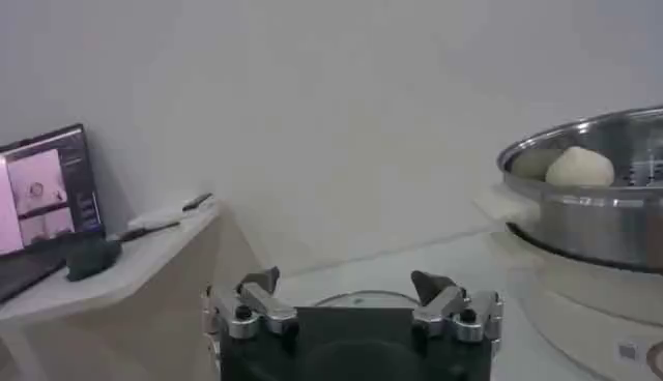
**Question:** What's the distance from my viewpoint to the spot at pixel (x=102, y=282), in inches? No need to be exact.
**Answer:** 19 inches

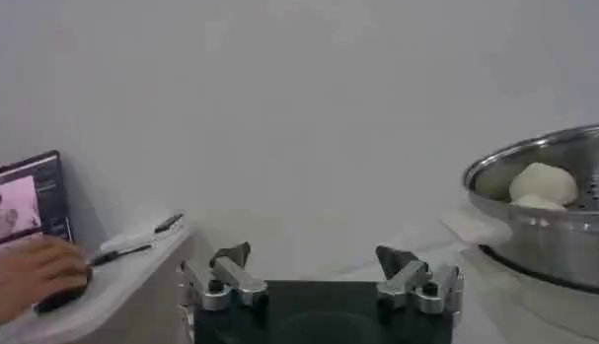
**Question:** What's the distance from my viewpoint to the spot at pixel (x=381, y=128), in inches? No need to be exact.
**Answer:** 27 inches

